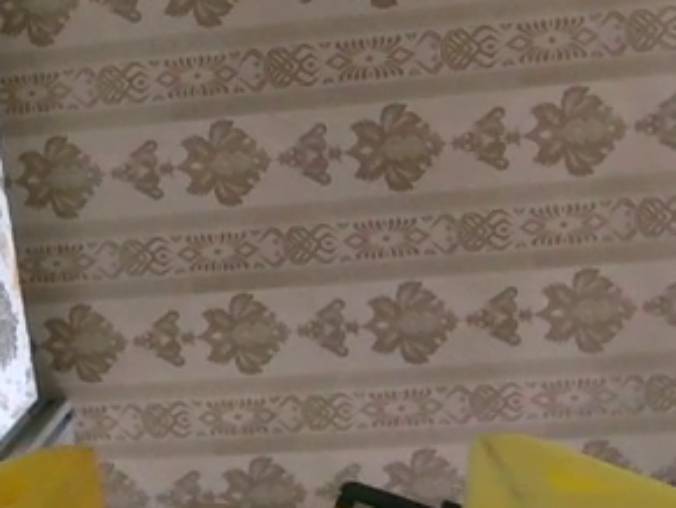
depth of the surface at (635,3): 66.7 centimetres
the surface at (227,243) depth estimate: 72.6 centimetres
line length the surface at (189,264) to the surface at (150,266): 3.3 centimetres
